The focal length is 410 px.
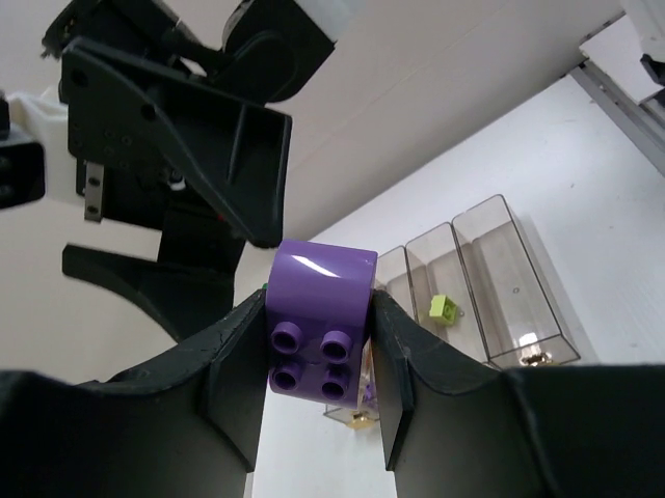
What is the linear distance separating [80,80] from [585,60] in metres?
0.75

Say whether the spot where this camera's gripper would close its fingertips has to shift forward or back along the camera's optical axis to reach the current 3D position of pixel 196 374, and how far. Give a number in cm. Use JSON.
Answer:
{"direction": "back", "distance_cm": 8.2}

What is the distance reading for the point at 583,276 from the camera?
18.78 inches

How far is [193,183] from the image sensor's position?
0.17 m

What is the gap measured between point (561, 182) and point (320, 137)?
442mm

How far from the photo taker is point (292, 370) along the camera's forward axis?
0.08 metres

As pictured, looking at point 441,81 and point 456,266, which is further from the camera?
point 441,81

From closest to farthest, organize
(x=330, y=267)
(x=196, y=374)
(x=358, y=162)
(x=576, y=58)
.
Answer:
(x=196, y=374), (x=330, y=267), (x=576, y=58), (x=358, y=162)

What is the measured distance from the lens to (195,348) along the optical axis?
3.41 inches

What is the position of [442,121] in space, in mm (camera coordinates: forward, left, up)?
(780, -205, 256)

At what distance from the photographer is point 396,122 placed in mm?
783

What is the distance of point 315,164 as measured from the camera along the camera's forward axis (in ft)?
2.80

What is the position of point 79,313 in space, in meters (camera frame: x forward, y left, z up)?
(0.606, 0.385, -0.089)

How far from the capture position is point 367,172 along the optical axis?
86.9cm

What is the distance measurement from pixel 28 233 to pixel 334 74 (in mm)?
556

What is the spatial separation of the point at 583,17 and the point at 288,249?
763 millimetres

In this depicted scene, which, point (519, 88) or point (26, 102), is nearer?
point (26, 102)

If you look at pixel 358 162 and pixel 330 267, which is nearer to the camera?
pixel 330 267

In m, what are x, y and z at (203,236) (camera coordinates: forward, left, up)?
(0.251, 0.082, 0.012)

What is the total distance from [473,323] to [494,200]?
0.559ft

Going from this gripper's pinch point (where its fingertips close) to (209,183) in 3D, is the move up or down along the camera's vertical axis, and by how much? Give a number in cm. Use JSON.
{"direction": "up", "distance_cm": 4.5}

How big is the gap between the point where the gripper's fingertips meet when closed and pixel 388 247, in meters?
0.60

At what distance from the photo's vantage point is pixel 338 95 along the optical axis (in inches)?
29.33

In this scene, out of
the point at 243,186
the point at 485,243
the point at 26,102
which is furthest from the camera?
the point at 485,243

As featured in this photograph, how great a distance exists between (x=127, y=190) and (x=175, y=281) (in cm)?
6.1

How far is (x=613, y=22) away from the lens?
643 mm

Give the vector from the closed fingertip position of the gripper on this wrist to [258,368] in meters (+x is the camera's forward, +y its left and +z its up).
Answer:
(-0.071, 0.009, -0.006)
